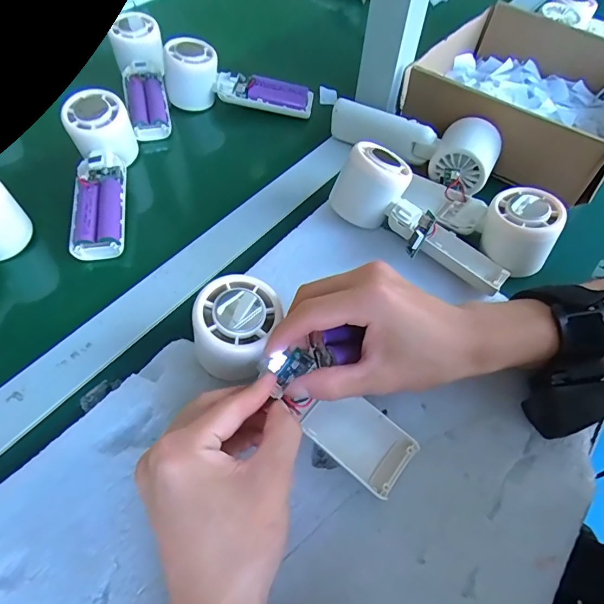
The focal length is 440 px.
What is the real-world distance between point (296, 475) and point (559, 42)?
1.879 feet

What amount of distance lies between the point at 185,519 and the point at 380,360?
124 millimetres

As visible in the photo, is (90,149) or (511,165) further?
(511,165)

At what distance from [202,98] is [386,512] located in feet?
1.479

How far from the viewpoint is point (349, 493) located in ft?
0.877

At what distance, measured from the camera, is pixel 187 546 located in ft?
0.621

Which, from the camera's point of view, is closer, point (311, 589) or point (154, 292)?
point (311, 589)

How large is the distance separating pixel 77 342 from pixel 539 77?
568 millimetres

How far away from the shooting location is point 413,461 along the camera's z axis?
28.0 centimetres

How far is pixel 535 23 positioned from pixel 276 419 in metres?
0.552

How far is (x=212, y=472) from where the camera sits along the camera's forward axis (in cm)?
20.1

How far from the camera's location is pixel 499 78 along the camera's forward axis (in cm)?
48.7

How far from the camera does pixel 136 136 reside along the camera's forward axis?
45.9cm

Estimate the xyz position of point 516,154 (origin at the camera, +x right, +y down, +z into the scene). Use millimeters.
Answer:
(226, -155, 460)

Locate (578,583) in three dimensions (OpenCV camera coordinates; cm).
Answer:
(22.9, 23.3, 36.1)

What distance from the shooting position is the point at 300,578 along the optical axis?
9.65 inches

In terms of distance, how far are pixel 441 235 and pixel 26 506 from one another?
0.359 m

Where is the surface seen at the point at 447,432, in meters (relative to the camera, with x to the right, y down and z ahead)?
(0.097, 0.088, 0.291)

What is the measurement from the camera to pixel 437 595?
24.0 centimetres

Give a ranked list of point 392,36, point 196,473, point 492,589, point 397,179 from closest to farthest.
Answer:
point 196,473, point 492,589, point 397,179, point 392,36

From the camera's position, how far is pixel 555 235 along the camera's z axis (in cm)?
33.2

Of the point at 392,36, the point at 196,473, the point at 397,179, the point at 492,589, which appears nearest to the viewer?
the point at 196,473

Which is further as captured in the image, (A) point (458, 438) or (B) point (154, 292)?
(B) point (154, 292)
